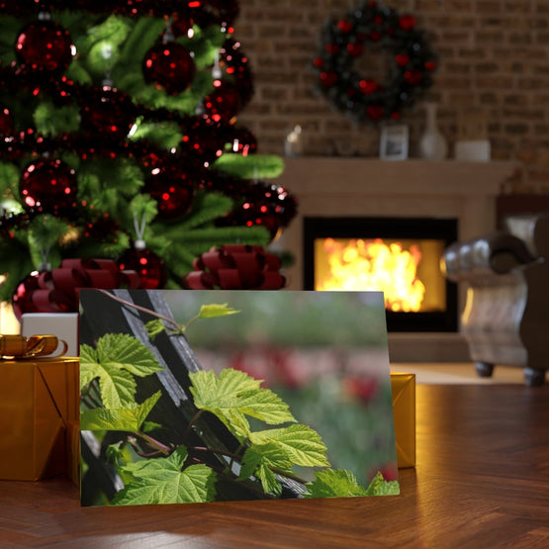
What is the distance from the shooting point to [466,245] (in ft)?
14.3

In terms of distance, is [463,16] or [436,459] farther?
[463,16]

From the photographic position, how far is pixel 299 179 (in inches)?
230

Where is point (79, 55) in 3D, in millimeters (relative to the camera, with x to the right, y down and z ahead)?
(-571, -640, 2677)

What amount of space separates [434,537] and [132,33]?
6.74ft

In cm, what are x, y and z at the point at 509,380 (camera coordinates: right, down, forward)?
(107, 48, 419)

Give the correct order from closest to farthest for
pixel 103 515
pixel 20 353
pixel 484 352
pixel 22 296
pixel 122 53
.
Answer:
1. pixel 103 515
2. pixel 20 353
3. pixel 22 296
4. pixel 122 53
5. pixel 484 352

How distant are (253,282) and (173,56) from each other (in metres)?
0.69

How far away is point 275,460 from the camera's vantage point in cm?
130

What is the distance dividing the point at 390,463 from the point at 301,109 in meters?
5.05

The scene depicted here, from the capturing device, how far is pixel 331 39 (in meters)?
6.12

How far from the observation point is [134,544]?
104 centimetres

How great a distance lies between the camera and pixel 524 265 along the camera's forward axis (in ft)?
13.2

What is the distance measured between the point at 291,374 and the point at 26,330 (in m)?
0.99

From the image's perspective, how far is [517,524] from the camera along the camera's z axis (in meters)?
1.17

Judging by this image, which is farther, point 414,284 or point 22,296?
point 414,284

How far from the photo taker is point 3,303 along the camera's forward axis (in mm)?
2749

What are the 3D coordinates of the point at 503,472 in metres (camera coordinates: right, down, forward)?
(0.39, 0.34, 1.57)

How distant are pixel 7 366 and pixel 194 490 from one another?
16.6 inches

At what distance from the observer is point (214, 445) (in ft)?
4.24

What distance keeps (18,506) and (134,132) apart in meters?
1.64

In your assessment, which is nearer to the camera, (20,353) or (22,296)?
(20,353)

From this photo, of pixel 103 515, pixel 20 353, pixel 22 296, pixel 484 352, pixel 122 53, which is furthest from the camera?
pixel 484 352
